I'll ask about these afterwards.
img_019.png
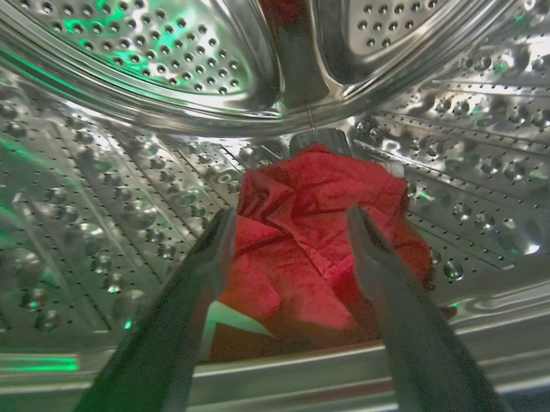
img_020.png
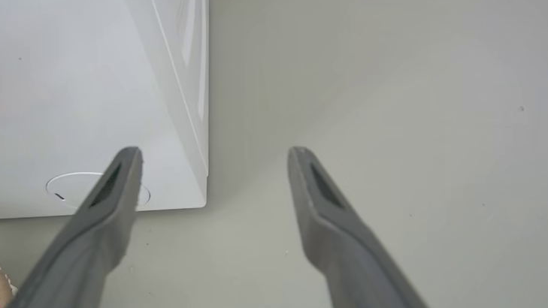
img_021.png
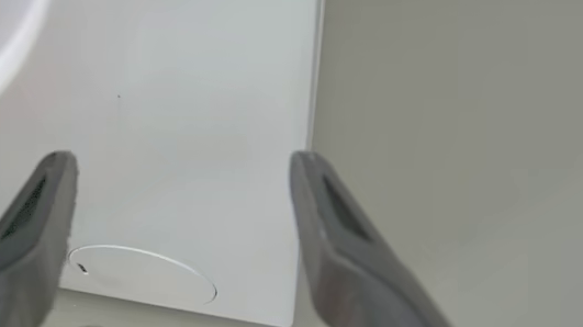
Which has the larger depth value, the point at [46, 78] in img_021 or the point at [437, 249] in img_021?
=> The point at [437, 249] in img_021
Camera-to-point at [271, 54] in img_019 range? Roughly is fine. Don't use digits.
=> Thirty centimetres
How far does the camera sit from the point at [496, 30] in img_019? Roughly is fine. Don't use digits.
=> Twenty-four centimetres
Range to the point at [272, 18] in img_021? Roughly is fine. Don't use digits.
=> Nineteen centimetres
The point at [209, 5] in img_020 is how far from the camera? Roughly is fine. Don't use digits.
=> Seventy-two centimetres
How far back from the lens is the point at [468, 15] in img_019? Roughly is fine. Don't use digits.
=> Twenty-five centimetres
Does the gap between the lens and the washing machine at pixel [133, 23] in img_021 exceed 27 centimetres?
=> Nope
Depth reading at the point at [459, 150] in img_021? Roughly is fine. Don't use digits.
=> Fifty-nine centimetres
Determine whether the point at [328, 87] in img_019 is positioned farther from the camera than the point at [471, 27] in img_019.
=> Yep
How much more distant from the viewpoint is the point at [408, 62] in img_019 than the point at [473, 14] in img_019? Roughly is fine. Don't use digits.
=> Five centimetres
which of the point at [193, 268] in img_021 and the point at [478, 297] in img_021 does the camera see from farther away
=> The point at [478, 297] in img_021
